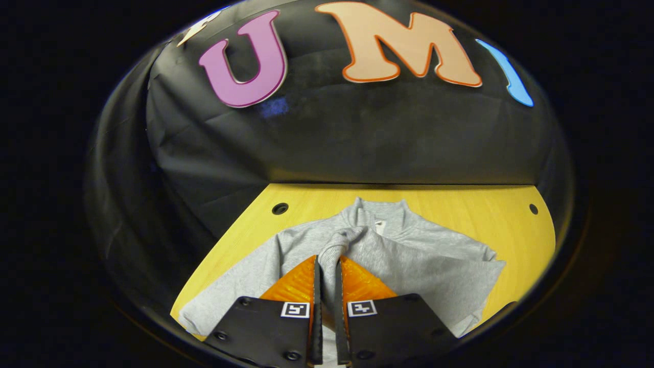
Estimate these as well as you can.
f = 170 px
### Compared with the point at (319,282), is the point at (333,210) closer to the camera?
no

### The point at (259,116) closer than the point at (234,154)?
yes

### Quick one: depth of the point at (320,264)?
119 mm

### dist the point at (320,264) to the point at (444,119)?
414 mm

